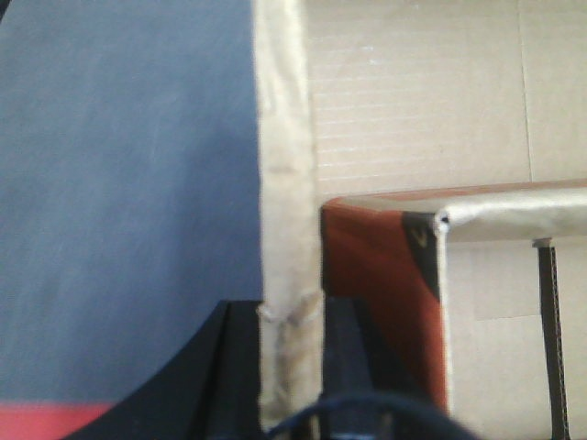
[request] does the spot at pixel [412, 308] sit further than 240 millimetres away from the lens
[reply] No
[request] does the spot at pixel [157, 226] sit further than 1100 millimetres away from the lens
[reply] No
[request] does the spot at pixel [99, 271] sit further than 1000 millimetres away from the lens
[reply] No
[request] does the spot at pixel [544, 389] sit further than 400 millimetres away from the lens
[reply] No
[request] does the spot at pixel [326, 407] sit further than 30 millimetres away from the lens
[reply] Yes
